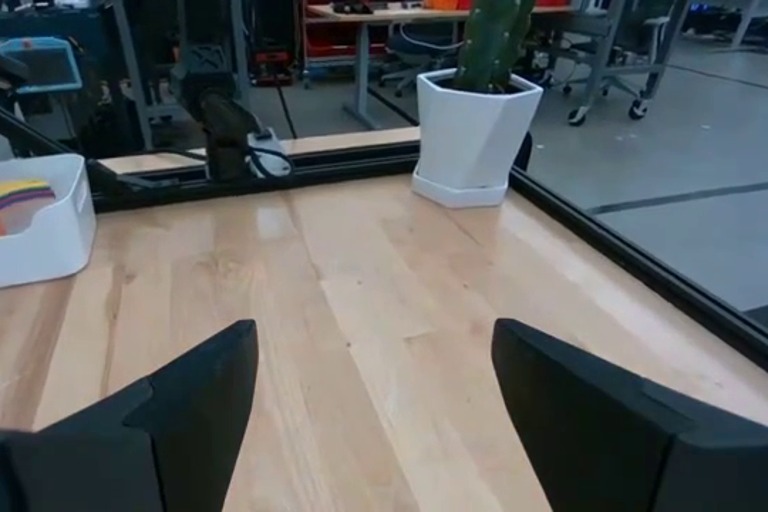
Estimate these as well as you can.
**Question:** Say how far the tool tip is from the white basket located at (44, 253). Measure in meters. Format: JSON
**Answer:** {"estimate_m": 0.421}

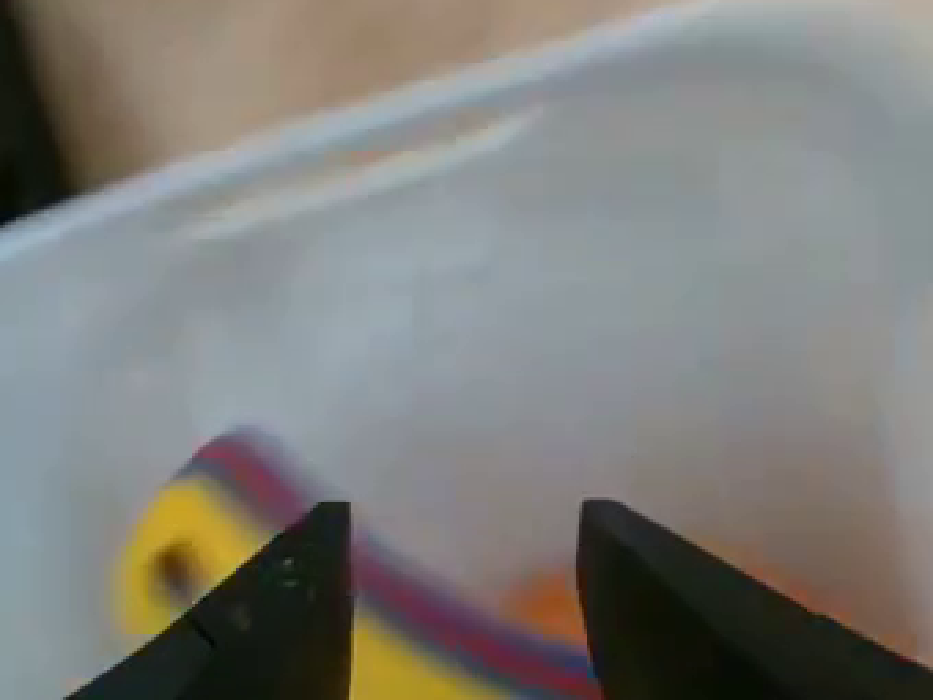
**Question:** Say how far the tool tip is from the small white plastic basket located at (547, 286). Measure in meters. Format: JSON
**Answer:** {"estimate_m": 0.081}

